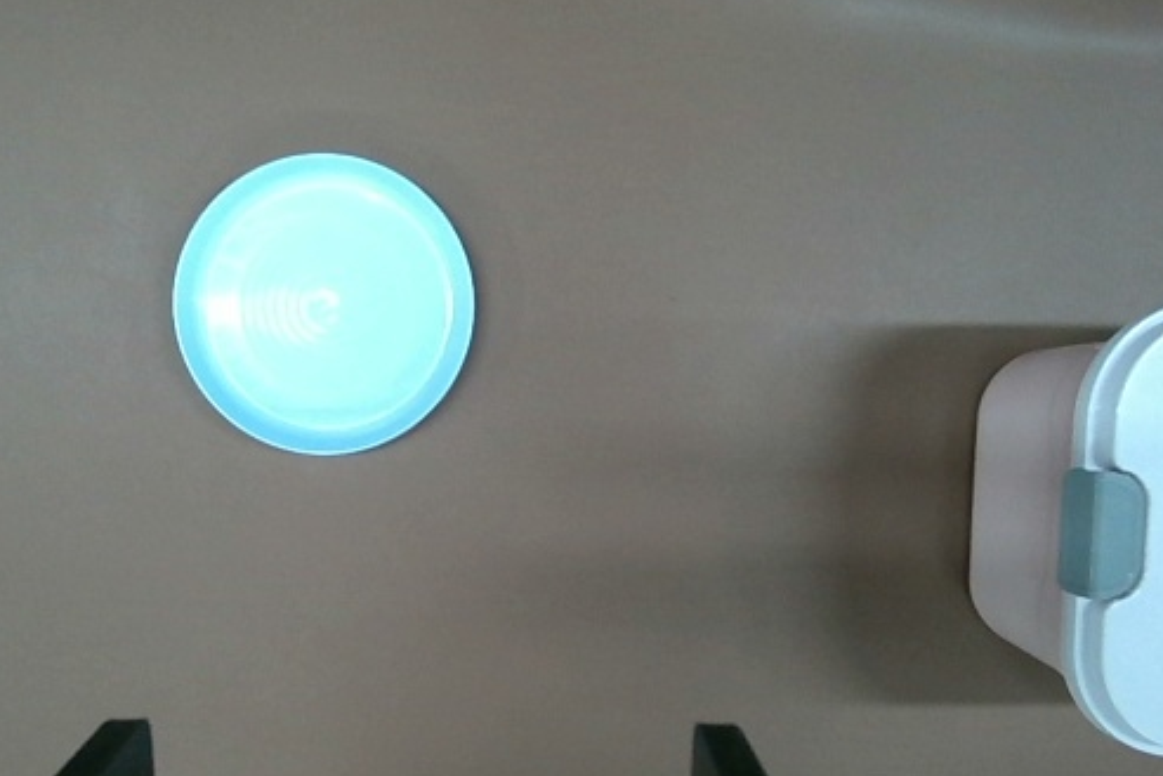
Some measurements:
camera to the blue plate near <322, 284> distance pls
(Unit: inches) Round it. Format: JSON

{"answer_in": 23}

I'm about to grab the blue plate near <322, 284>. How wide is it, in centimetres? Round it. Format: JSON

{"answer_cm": 18}

